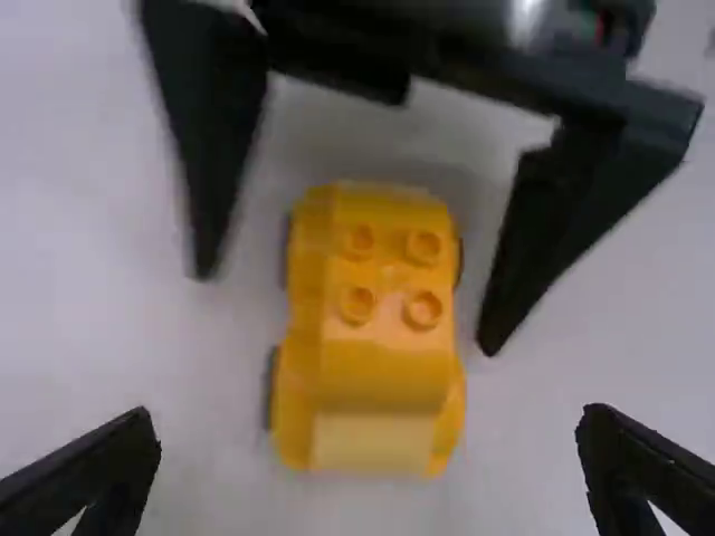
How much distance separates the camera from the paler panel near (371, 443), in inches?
4.4 in, roughly.
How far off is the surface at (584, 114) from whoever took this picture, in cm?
It's about 10.9 cm away.
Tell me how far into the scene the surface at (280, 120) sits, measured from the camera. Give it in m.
Its depth is about 0.185 m.
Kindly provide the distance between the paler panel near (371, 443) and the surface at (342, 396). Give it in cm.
Roughly 1.9 cm.
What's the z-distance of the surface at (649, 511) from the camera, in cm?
Depth: 8.0 cm.
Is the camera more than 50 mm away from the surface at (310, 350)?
yes
